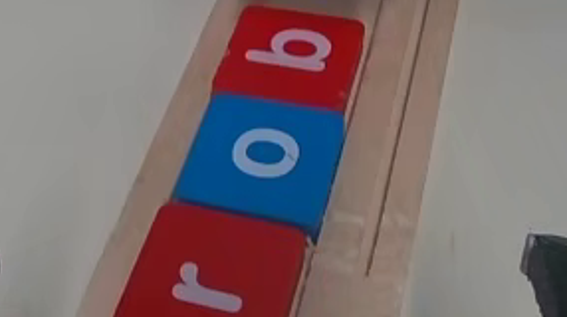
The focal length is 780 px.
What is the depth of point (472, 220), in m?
0.146
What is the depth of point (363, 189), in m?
0.146
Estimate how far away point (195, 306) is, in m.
0.130
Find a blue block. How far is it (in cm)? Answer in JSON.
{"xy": [264, 155], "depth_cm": 14.8}
